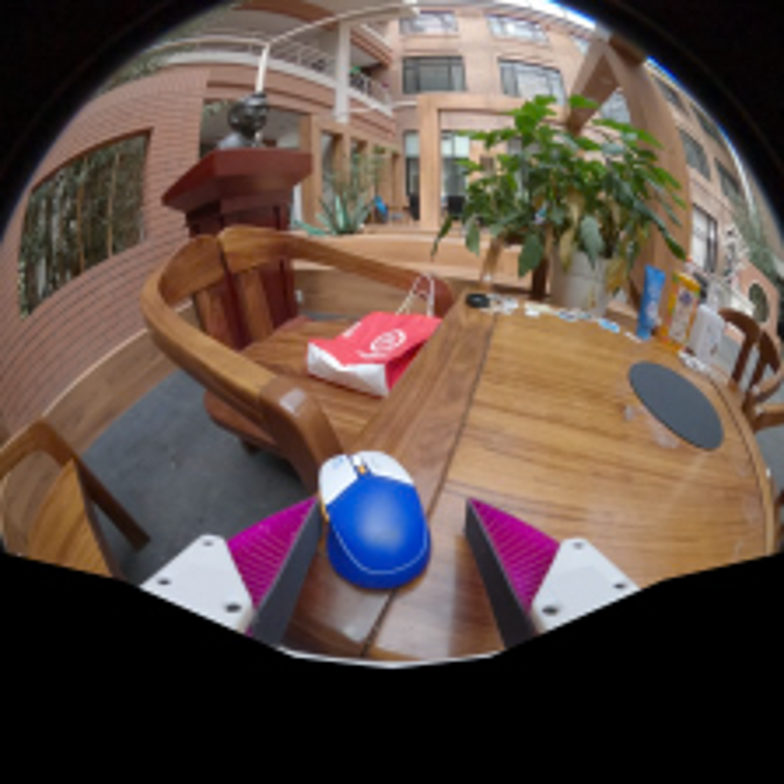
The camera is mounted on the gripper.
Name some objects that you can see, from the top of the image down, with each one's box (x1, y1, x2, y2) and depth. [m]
1. wooden chair: [140, 228, 416, 490], 0.673 m
2. red paper bag: [308, 312, 441, 396], 0.658 m
3. blue computer mouse: [318, 452, 430, 588], 0.152 m

